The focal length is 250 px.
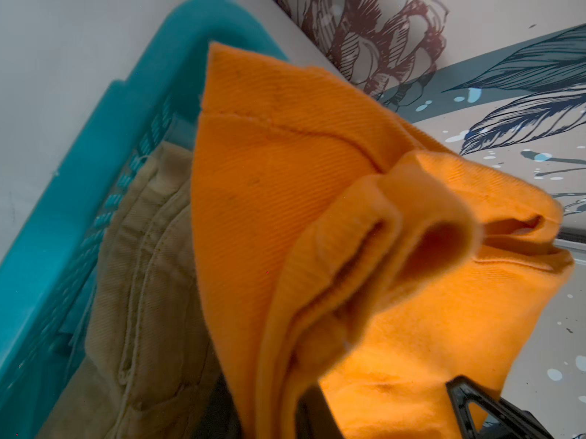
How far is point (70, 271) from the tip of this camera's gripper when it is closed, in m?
0.096

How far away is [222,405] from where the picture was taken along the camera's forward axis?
5.9 centimetres

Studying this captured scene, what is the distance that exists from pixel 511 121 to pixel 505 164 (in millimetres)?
136

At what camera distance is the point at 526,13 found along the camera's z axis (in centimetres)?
21.6

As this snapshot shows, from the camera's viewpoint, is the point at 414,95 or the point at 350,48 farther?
the point at 414,95

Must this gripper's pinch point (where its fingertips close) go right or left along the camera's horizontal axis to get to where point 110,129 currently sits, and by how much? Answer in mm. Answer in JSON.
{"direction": "left", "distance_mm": 63}

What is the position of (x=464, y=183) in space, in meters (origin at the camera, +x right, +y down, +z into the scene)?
(0.078, -0.016, 0.122)

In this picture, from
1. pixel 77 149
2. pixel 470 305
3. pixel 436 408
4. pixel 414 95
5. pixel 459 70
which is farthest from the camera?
pixel 414 95

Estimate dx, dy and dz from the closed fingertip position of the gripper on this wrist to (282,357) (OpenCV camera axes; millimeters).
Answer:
(7, -15, -31)

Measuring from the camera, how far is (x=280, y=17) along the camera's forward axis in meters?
0.238

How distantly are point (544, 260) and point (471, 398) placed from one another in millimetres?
111

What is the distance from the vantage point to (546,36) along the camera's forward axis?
23.1 centimetres

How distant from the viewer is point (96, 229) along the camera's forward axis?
0.347 ft

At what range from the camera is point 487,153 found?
0.442 m

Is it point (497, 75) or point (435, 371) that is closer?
point (435, 371)

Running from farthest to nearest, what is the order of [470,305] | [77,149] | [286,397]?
[470,305]
[77,149]
[286,397]

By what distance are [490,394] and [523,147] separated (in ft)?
1.161

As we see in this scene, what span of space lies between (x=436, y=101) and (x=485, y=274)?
0.840ft

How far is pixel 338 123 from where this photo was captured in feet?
0.281

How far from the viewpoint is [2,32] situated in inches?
4.92

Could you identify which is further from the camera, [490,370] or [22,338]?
[490,370]

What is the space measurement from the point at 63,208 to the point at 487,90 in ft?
1.331

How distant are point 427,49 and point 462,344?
0.859 feet

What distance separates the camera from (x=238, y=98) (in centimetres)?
7.7

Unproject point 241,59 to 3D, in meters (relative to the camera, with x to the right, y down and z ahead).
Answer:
(-0.017, -0.049, 0.077)

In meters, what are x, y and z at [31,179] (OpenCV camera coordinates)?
(-0.172, -0.025, 0.143)

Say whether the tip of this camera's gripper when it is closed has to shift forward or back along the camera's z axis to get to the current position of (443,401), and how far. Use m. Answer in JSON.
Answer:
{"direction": "forward", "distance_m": 0.112}
